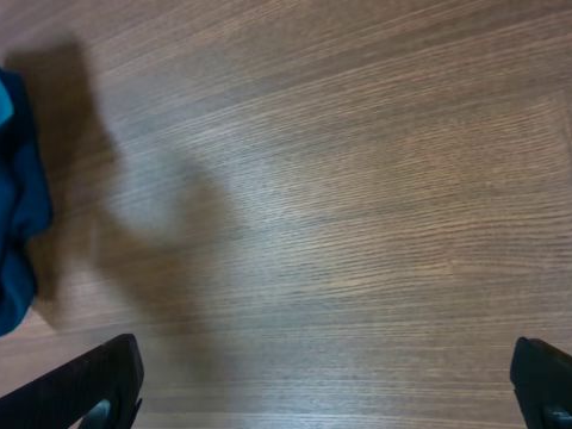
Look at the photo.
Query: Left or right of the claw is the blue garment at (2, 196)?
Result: left
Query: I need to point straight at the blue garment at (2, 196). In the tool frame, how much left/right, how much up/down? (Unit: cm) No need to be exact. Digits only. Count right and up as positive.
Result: [-26, -4]
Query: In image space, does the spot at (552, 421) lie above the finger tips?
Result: no
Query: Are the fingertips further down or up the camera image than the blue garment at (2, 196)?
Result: down
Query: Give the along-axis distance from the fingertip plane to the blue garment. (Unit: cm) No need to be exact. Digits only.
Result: 21
